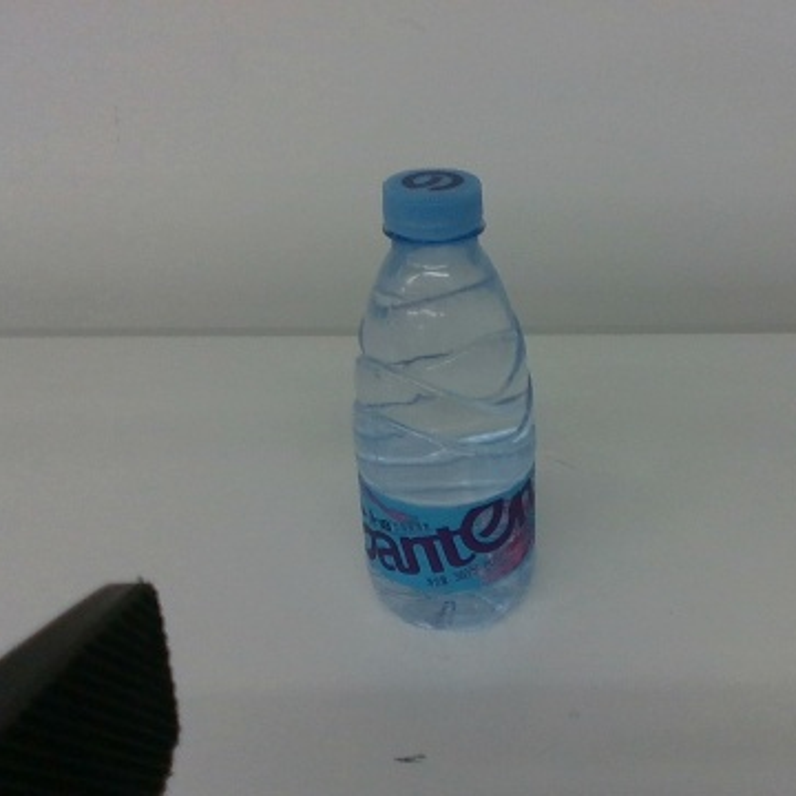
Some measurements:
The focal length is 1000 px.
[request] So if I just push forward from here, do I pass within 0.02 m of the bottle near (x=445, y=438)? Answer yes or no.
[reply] no
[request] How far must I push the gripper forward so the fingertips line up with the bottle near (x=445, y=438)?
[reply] 0.194 m
